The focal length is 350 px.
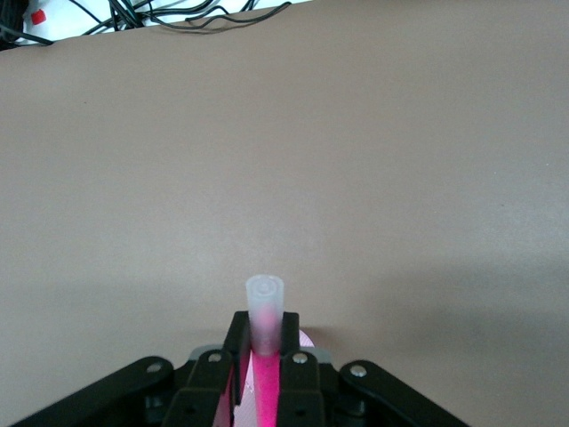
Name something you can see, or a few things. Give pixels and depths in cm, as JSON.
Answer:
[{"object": "pink marker", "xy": [265, 391], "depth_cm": 15.8}]

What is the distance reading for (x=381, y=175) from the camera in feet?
1.17

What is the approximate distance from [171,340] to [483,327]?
0.32 meters

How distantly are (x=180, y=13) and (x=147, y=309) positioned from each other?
1.184 feet

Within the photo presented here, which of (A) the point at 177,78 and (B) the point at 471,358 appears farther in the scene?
(A) the point at 177,78

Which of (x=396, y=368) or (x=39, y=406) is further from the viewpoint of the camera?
(x=39, y=406)

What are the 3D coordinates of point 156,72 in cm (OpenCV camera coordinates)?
(-16.2, -17.9, 42.3)

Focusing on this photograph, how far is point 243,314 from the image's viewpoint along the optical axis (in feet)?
0.51

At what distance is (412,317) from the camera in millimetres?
334

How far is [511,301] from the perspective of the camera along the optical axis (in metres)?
0.32

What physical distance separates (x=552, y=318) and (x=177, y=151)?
419 mm

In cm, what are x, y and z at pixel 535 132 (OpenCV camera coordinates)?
(24.4, -8.4, 33.6)

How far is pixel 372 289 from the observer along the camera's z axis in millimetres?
344

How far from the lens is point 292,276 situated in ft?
1.18

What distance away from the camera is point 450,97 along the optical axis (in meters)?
0.35

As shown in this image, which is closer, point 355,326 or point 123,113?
point 355,326

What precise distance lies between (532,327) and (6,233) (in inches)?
23.48

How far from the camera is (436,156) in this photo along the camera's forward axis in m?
0.35
